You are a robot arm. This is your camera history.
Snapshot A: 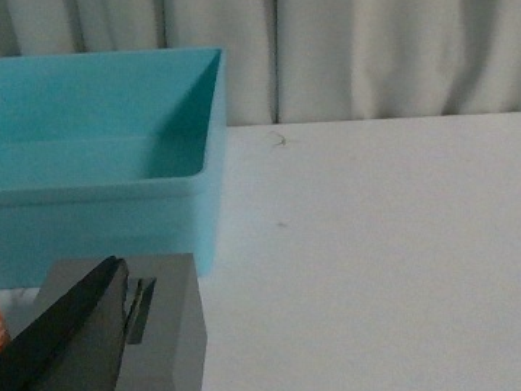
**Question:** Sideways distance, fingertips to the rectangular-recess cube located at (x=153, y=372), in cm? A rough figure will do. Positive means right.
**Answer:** -8

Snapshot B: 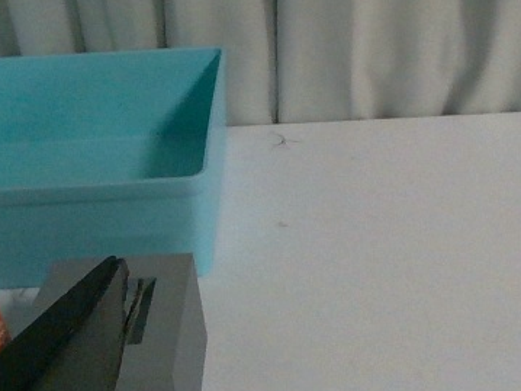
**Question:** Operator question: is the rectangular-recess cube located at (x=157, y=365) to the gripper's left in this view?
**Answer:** yes

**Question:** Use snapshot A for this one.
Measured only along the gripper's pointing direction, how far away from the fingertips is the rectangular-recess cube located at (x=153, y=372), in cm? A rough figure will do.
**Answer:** 12

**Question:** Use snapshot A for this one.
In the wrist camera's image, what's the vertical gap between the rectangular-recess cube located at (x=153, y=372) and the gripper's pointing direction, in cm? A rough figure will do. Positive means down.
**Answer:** +18

